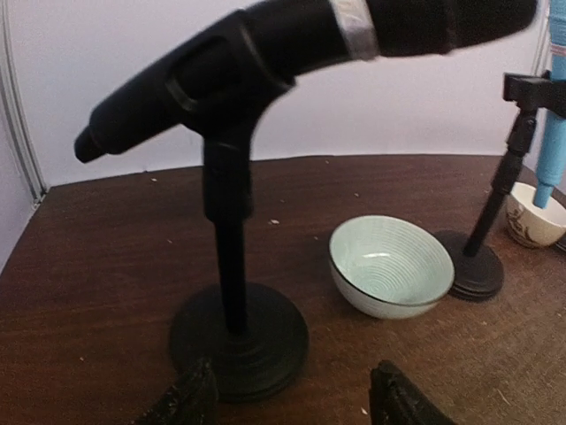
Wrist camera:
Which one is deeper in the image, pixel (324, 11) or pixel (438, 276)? Pixel (438, 276), I'd say.
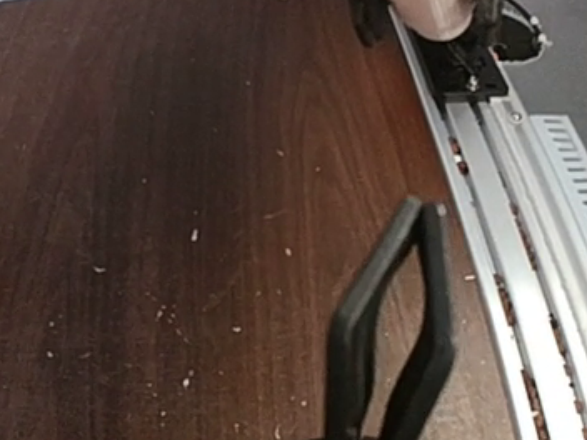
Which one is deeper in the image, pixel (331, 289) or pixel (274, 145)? Pixel (274, 145), I'd say.
